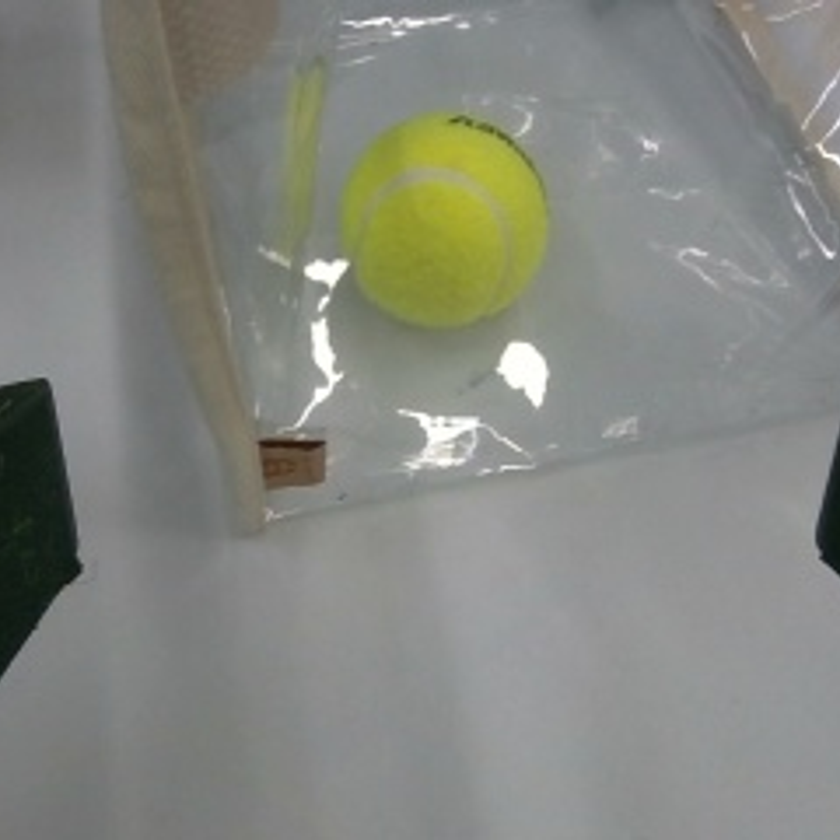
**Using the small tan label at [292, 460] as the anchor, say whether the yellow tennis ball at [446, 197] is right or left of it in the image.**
Right.

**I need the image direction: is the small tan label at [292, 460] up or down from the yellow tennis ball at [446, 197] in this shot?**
Down.

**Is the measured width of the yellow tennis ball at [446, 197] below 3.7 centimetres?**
No.

